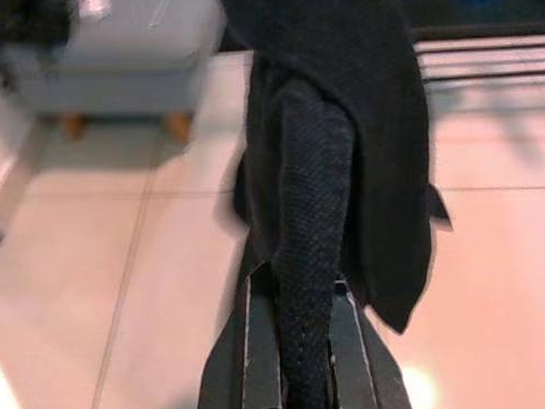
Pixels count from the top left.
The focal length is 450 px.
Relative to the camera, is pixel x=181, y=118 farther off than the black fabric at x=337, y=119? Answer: Yes.
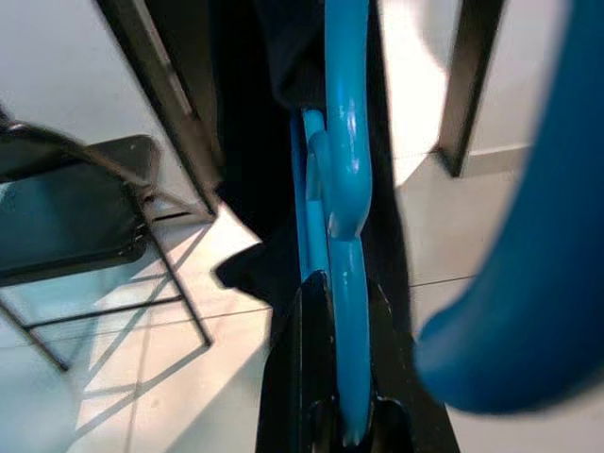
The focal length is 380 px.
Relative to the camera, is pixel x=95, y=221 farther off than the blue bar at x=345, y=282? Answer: Yes.
